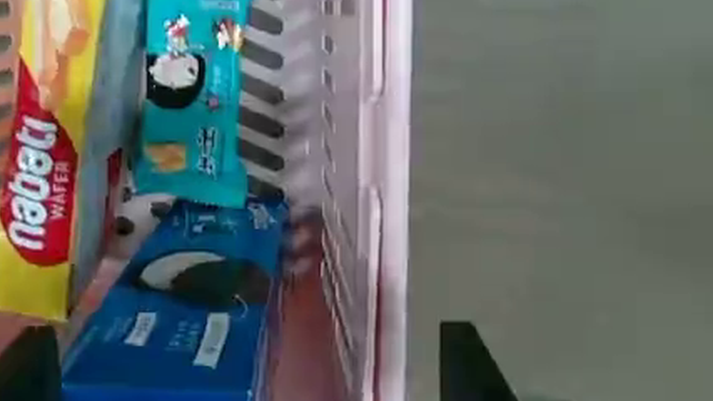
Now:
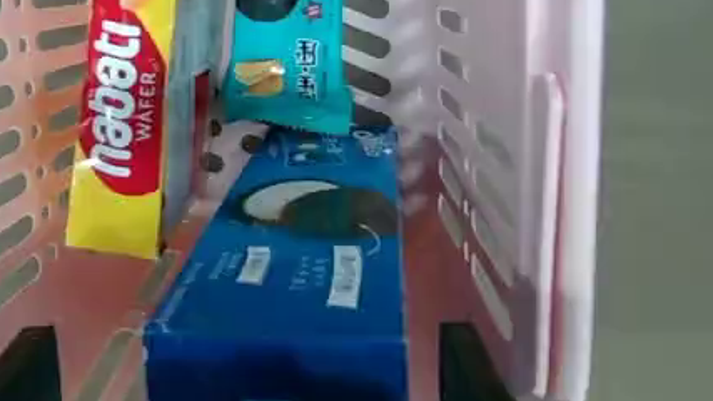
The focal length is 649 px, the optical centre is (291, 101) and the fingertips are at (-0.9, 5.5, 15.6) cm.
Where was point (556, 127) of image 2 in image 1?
[376, 232]
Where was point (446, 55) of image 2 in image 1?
[326, 145]
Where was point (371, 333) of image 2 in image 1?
[225, 387]
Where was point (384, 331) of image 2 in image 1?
[235, 386]
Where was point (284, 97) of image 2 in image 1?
[187, 174]
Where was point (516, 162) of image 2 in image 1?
[355, 251]
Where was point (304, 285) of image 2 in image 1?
[177, 347]
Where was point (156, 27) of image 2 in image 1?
[70, 125]
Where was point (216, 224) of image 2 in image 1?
[116, 290]
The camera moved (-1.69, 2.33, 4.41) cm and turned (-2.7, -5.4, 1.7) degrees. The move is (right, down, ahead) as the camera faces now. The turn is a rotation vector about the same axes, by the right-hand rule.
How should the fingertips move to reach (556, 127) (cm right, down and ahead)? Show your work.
Match in image 1: (376, 232)
Lens distortion: small
With the camera's turn undone = (376, 232) rotated by (2.7, 5.4, -1.7) degrees = (442, 199)
Shift in x = 442 - 556 = -114 px
Pixels from centre = 442 - 291 = 151 px
Depth = (focal length * move right - pixels from centre * move ahead) / shift = (649 * (-1.69) - 151 * 4.41) / (-114) = (-1096.81 - 665.91) / (-114) = -1762.72 / (-114) = 15.5 cm
Right of the camera = (x - centre x) * depth / focal length = (556 - 291) * 15.5 / 649 = 6.3 cm
Down from the camera = (y - centre y) * depth / focal length = (127 - 101) * 15.5 / 649 = 0.6 cm
From the fingertips = (right, down, depth) - fingertips = (6.3, 0.6, 15.5) - (-0.9, 5.5, 15.6) = (7.2, -4.9, -0.1) cm
Would the fingertips close on that exact spot? no
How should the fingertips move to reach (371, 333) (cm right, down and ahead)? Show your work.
Match in image 1: (225, 387)
Lens distortion: small
With the camera's turn undone = (225, 387) rotated by (2.7, 5.4, -1.7) degrees = (295, 351)
Shift in x = 295 - 371 = -76 px
Pixels from centre = 295 - 291 = 4 px
Depth = (focal length * move right - pixels from centre * move ahead) / shift = (649 * (-1.69) - 4 * 4.41) / (-76) = (-1096.81 - 17.64) / (-76) = -1114.45 / (-76) = 14.7 cm
Right of the camera = (x - centre x) * depth / focal length = (371 - 291) * 14.7 / 649 = 1.8 cm
Down from the camera = (y - centre y) * depth / focal length = (333 - 101) * 14.7 / 649 = 5.3 cm
From the fingertips = (right, down, depth) - fingertips = (1.8, 5.3, 14.7) - (-0.9, 5.5, 15.6) = (2.7, -0.2, -0.9) cm
Would the fingertips close on that exact spot? maybe
